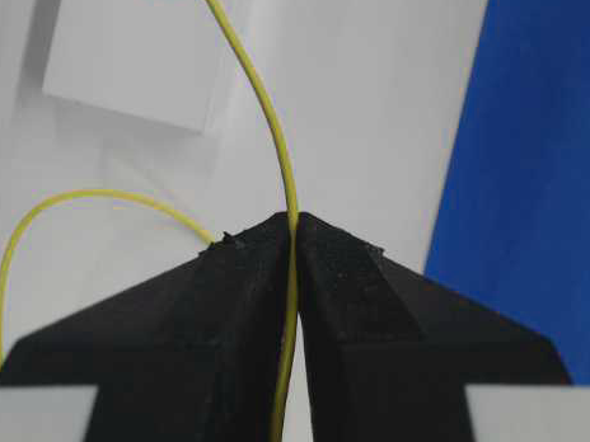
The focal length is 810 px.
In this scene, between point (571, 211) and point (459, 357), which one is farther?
point (571, 211)

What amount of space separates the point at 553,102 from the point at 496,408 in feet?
0.849

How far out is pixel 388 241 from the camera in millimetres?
305

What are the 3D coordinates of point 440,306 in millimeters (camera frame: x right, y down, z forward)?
(17, 10, 93)

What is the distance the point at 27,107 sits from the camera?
283mm

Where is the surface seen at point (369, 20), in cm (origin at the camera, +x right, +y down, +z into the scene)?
(2.7, -7.4, 29.8)

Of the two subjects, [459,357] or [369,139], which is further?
[369,139]

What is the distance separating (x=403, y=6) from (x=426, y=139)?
5.0 centimetres

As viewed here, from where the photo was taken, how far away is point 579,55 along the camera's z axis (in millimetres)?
305

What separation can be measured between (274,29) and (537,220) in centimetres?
12.3

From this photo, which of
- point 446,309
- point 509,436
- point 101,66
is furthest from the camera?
point 101,66

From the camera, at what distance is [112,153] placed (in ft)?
0.945

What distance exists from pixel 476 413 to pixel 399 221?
0.238 m

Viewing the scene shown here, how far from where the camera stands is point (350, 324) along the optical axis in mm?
88

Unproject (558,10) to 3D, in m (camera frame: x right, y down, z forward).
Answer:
(0.099, -0.079, 0.303)

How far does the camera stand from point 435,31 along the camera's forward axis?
30.1cm

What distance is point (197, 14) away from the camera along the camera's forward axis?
26.1cm

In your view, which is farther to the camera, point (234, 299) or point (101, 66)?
point (101, 66)

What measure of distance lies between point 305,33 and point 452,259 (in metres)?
0.101

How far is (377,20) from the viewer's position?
298mm

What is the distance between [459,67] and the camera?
30.3 centimetres

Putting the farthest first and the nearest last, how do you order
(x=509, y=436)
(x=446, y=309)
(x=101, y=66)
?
1. (x=101, y=66)
2. (x=446, y=309)
3. (x=509, y=436)

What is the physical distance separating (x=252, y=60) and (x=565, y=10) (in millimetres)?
119
